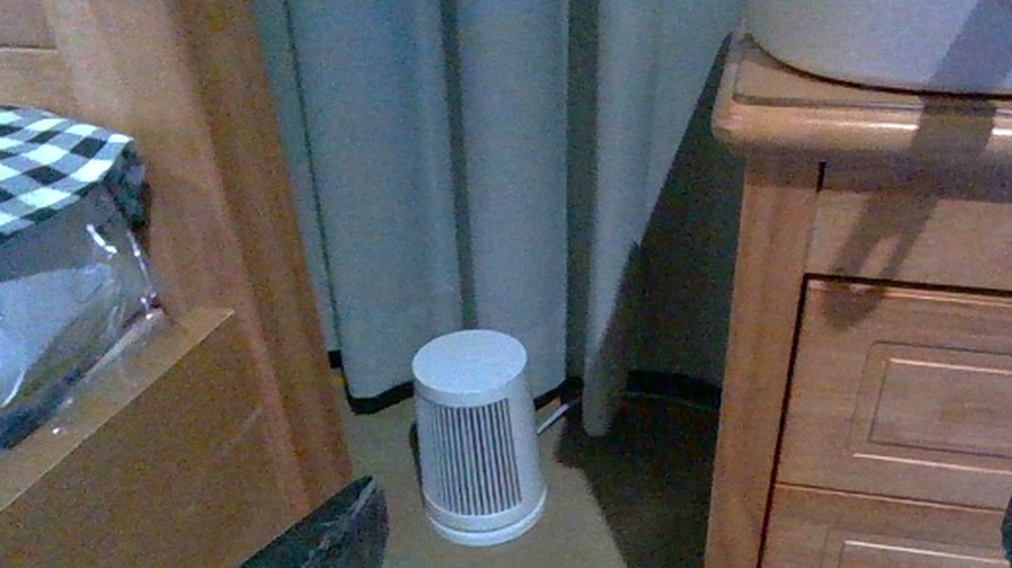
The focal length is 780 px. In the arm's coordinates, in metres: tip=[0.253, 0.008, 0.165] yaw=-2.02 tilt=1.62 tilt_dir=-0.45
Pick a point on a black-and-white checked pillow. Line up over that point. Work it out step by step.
Black-and-white checked pillow: pixel (61, 161)
Where the gripper would land: below the image
Gap right in the image ~ -0.249 m
Gap up in the image ~ 0.254 m
Image right, in the arm's axes = (cos(yaw), sin(yaw)) = (cos(-2.02), sin(-2.02)) = (-0.434, -0.901)
Image up, in the arm's axes = (-sin(yaw), cos(yaw)) = (0.901, -0.434)
Move = gap right * image right + gap up * image up = -0.249 * (-0.434, -0.901) + 0.254 * (0.901, -0.434) = (0.337, 0.114) m
New position = tip + move = (0.253, 0.008) + (0.337, 0.114) = (0.590, 0.122) m
Distance to move = sqrt(0.337**2 + 0.114**2) = 0.356 m
Already lined up (within 0.02 m)? 0.356 >= 0.02, so no
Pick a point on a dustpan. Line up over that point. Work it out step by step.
Dustpan: pixel (958, 18)
Where the gripper would land: below the image
Gap right in the image ~ 0.143 m
Gap up in the image ~ 0.297 m
Image right, in the arm's axes = (cos(yaw), sin(yaw)) = (cos(-2.02), sin(-2.02)) = (-0.434, -0.901)
Image up, in the arm's axes = (-sin(yaw), cos(yaw)) = (0.901, -0.434)
Move = gap right * image right + gap up * image up = 0.143 * (-0.434, -0.901) + 0.297 * (0.901, -0.434) = (0.206, -0.258) m
New position = tip + move = (0.253, 0.008) + (0.206, -0.258) = (0.459, -0.250) m
Distance to move = sqrt(0.206**2 + (-0.258)**2) = 0.330 m
Already lined up (within 0.02 m)? 0.330 >= 0.02, so no
